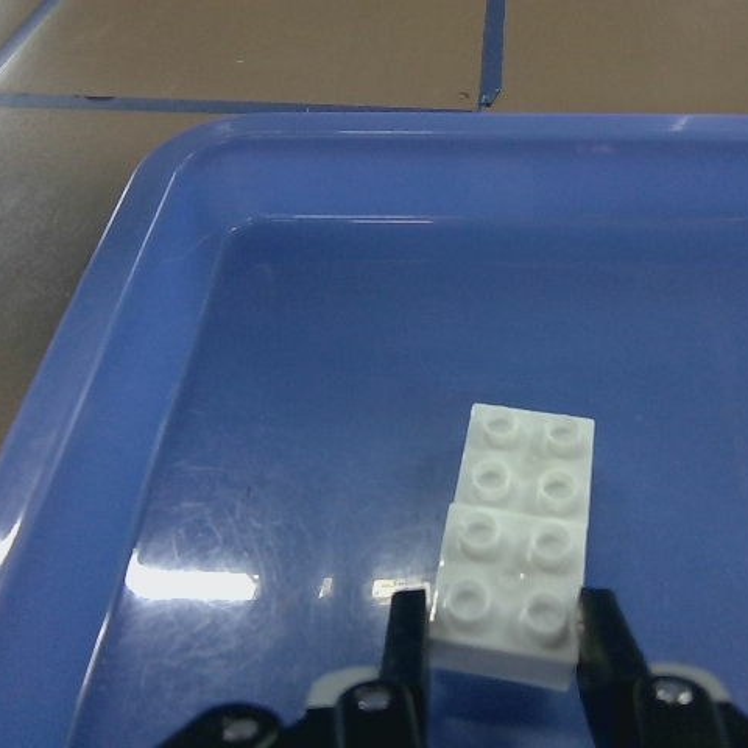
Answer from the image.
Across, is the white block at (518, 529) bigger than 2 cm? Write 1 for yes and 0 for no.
1
